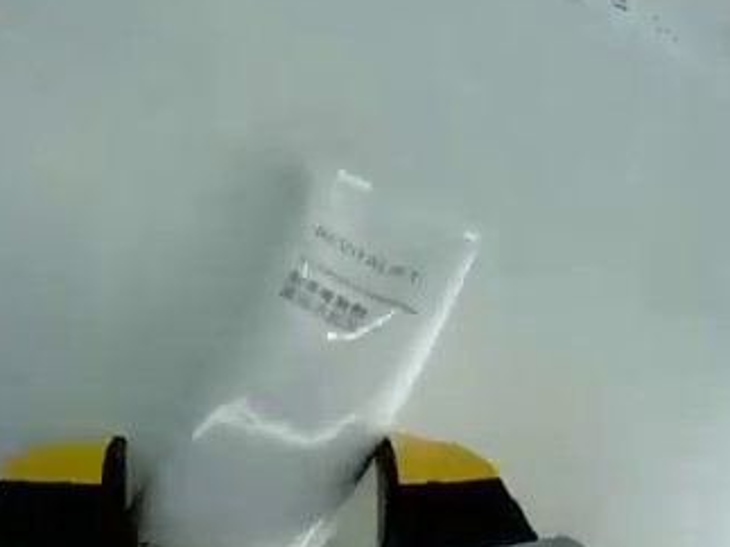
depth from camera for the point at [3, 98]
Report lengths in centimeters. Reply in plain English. Somewhere near 13.9 cm.
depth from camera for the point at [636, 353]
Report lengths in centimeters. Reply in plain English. Somewhere near 16.4 cm.
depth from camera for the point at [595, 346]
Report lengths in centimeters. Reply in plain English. Somewhere near 16.0 cm.
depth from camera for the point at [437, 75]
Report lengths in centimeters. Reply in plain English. Somewhere near 18.4 cm.
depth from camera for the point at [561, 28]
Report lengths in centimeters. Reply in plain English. Somewhere near 21.9 cm.
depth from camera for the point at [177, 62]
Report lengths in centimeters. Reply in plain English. Somewhere near 16.0 cm.
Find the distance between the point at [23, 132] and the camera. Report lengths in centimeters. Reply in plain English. The depth is 13.7 cm.
